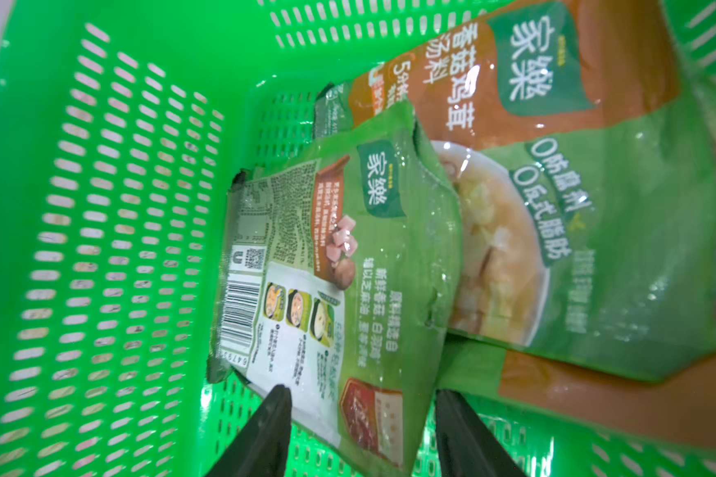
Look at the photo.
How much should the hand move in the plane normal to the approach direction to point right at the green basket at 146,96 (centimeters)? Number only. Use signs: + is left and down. [11.1, -8.6]
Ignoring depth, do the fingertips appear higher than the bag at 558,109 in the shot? no
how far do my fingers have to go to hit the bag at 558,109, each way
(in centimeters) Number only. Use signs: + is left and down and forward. [-6.5, -8.3, 3.8]
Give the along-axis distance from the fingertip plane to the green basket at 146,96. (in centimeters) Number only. 9.3
